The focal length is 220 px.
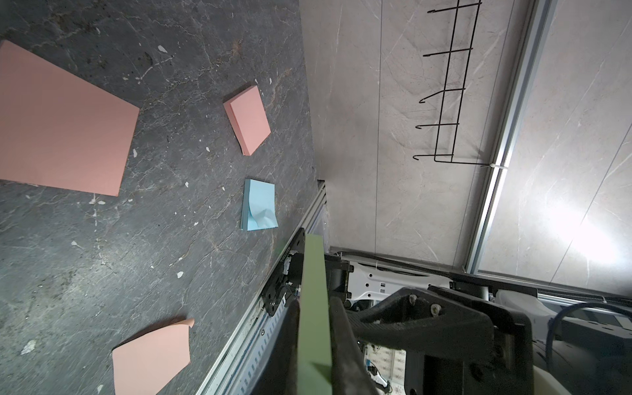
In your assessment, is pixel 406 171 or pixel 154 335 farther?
pixel 406 171

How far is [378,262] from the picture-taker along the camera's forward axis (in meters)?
0.81

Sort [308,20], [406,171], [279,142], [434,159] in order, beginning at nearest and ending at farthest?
[279,142]
[308,20]
[434,159]
[406,171]

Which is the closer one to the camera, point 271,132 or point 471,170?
point 271,132

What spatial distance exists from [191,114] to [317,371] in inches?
10.76

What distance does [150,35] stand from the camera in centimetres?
20.8

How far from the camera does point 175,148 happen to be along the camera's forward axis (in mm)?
239

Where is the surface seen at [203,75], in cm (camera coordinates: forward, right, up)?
(26.7, -13.5, 12.8)

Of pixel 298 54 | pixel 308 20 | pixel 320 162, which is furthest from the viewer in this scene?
pixel 320 162

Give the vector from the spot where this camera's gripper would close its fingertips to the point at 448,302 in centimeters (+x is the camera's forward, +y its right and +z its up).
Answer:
(2.6, 7.3, -0.8)

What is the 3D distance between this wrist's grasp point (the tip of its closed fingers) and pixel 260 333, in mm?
398

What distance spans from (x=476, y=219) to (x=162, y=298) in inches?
29.25

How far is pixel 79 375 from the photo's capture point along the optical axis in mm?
174

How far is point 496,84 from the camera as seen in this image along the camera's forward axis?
496mm

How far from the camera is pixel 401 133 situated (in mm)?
609

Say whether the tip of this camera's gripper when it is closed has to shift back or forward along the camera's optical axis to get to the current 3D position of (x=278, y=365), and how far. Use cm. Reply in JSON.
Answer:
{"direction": "back", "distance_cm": 3.9}

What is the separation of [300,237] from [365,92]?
1.310ft

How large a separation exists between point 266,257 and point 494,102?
60.2 centimetres

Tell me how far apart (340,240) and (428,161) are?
1.359ft

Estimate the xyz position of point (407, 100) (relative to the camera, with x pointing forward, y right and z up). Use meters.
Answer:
(0.569, 0.236, 0.213)

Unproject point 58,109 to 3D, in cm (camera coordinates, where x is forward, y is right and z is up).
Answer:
(15.2, -17.7, 5.1)

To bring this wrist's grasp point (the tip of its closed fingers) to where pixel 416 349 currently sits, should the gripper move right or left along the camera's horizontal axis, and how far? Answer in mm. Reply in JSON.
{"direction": "right", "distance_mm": 46}

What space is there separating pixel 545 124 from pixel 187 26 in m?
0.71

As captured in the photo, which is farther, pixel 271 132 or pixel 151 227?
pixel 271 132

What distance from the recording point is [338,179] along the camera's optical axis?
740 mm

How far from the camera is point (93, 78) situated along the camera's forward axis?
0.17 m

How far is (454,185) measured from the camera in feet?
2.05
